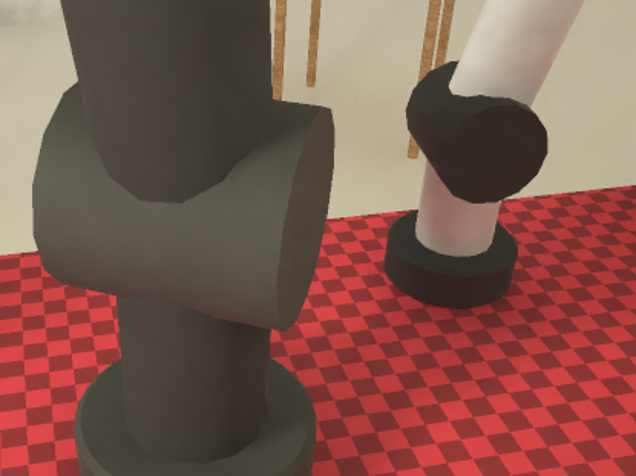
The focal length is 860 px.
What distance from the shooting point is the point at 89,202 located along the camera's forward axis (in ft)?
1.174

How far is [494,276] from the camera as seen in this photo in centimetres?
62.4

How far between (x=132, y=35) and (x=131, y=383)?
20.2 cm

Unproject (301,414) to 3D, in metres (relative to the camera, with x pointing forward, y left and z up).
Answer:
(0.481, 0.010, -0.099)

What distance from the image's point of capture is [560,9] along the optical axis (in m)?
0.544

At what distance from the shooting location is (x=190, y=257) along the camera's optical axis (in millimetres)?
356

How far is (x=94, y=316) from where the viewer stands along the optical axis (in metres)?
0.596

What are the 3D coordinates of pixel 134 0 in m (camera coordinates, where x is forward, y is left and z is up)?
(0.286, 0.062, 0.080)

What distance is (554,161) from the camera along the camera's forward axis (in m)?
2.364

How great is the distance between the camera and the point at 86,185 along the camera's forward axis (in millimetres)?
357

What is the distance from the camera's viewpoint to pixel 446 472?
501 mm

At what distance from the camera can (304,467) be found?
1.504 ft

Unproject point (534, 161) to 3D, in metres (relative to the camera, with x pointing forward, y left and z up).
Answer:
(0.585, -0.139, 0.049)
